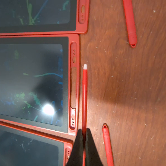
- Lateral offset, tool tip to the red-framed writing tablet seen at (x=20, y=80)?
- Left: 10.7 centimetres
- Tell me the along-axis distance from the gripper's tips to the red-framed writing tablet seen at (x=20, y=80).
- 7.5 centimetres
